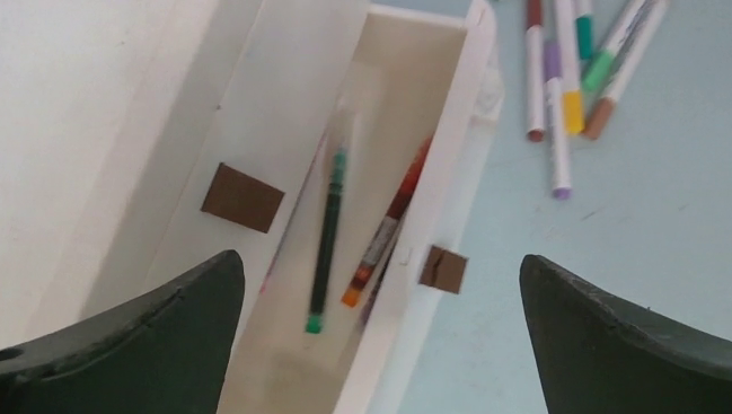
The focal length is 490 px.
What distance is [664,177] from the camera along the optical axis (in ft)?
1.075

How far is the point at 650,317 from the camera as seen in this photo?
0.092 m

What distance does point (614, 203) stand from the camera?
33.5 cm

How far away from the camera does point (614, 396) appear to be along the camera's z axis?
0.287 ft

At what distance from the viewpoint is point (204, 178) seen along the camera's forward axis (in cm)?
18.2

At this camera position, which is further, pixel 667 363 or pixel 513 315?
pixel 513 315

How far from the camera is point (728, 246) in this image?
1.004 feet

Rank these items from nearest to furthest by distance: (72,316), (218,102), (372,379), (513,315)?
(72,316), (218,102), (372,379), (513,315)

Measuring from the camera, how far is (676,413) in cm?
6.9

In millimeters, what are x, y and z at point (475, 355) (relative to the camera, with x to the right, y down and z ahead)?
(79, 107, 345)

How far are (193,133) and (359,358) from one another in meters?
0.120

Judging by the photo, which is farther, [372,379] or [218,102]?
[372,379]

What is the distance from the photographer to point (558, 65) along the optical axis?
360 mm

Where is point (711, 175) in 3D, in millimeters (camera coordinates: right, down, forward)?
(234, -21, 318)

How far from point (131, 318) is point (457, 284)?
18.0cm

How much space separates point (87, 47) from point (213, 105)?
0.197ft

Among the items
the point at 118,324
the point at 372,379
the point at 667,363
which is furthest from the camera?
the point at 372,379

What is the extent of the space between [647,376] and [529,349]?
277mm

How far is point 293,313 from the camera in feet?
1.005

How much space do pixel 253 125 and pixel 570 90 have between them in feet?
0.837

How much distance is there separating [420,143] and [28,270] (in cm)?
20.6

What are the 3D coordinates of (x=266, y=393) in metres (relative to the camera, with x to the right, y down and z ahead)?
(-0.061, 0.116, 0.302)

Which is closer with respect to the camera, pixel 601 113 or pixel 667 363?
pixel 667 363
